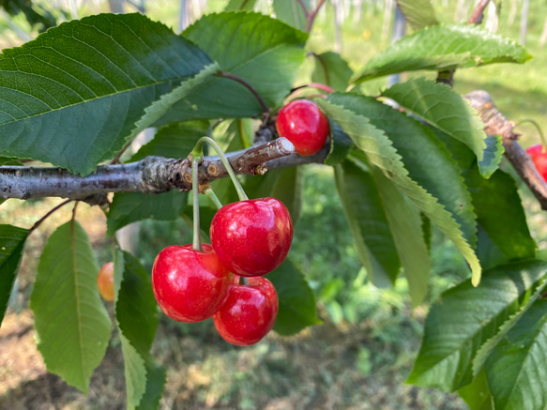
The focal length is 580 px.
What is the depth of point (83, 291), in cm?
24.7
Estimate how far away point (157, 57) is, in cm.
20.5
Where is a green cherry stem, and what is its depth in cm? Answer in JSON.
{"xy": [196, 204], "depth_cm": 17.3}
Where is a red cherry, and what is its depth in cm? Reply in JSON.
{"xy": [251, 235], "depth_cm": 15.8}
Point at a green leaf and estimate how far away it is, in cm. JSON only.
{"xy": [400, 176], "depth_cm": 18.7}
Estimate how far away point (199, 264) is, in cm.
17.4
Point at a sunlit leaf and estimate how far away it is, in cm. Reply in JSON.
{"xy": [444, 51], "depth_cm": 23.2}
